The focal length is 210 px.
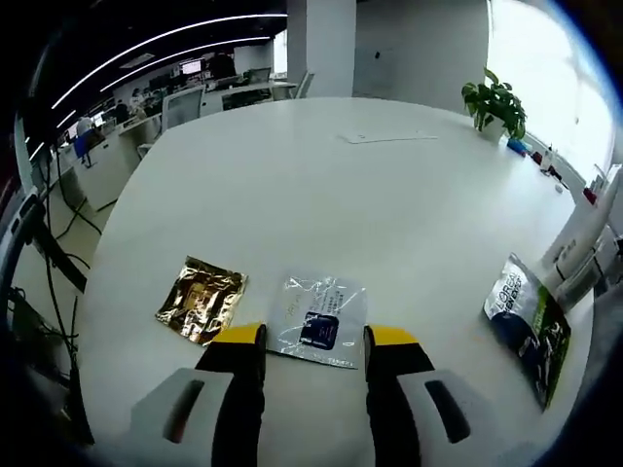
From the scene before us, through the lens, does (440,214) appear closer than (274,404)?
No

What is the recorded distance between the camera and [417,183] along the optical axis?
10.10 inches

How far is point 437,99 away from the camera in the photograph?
72.25 inches

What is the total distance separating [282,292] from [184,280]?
87 millimetres

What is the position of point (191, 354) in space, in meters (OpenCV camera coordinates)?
(-0.085, 0.082, 0.103)

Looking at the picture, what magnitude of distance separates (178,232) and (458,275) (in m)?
0.28

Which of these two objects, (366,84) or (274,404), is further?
(366,84)

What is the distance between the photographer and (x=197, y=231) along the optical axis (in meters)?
0.19

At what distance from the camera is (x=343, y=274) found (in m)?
0.15

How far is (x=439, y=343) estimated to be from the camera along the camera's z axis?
4.34 inches

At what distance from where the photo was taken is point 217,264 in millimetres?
159

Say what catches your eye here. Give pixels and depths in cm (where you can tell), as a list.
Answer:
- gold foil sachet [201, 299]: 13.5 cm
- potted plant [494, 105]
- dark label [317, 321]: 12.8 cm
- big white table [321, 195]: 22.9 cm

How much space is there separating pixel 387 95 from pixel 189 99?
2.68 m

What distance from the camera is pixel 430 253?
16.9 cm

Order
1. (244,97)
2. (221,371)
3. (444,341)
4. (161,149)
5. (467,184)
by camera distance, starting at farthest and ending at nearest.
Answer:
(244,97)
(161,149)
(467,184)
(444,341)
(221,371)

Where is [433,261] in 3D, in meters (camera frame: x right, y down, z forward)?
(0.106, 0.025, 0.163)

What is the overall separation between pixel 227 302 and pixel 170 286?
0.06 m

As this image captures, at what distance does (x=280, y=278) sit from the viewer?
0.15 meters
